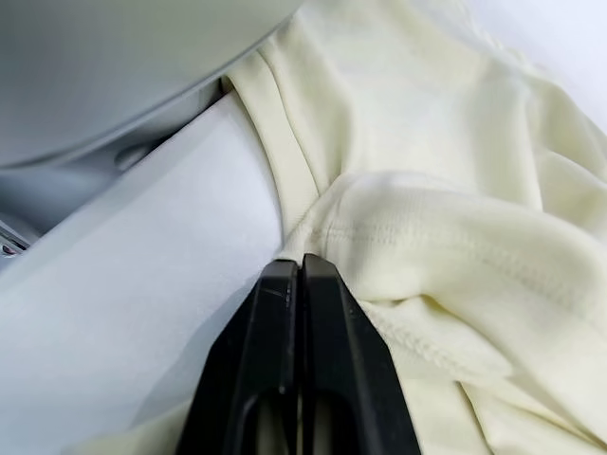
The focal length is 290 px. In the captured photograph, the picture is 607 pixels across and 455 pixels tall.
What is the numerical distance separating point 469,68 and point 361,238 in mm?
148

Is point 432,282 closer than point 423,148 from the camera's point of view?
Yes

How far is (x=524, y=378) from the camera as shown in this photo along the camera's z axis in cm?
7.4

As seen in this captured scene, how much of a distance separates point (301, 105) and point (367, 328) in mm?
95

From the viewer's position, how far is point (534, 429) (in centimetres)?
8.2

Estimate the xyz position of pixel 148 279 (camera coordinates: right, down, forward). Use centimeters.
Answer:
(-4.7, 1.1, 8.8)

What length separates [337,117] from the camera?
0.12 meters

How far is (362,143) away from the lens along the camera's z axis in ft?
0.39

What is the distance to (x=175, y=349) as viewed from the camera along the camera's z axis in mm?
83

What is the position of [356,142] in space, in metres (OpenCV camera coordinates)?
(0.022, -0.041, 0.116)

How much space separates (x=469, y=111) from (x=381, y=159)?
7.1 centimetres

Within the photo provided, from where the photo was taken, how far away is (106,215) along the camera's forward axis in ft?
0.29

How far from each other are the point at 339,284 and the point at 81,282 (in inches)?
2.82

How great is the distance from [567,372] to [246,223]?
9.9cm

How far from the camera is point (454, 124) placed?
0.14 m

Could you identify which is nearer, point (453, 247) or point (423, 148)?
point (453, 247)

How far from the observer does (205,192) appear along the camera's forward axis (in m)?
0.10

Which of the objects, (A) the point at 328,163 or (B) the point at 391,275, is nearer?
(B) the point at 391,275

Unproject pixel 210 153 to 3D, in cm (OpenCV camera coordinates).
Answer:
(-3.3, -3.3, 10.3)

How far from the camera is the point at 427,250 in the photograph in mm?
81
